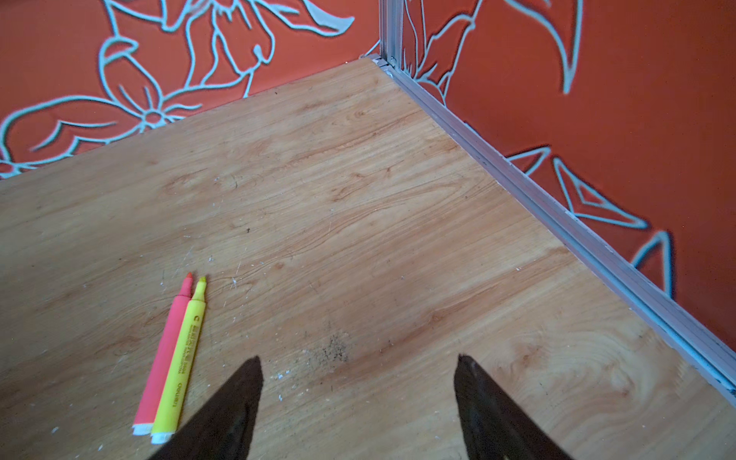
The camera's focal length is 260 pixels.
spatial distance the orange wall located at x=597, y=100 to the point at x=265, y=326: 0.38 m
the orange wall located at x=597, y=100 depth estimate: 0.26 m
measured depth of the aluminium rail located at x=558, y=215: 0.33 m
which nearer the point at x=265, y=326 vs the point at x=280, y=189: the point at x=265, y=326
